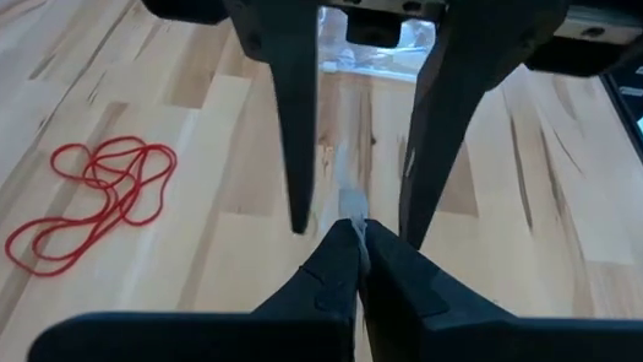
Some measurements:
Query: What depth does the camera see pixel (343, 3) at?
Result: About 0.131 meters from the camera.
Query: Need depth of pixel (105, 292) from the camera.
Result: Approximately 0.279 meters.
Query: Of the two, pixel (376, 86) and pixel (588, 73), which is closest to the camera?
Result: Pixel (588, 73) is closer to the camera.
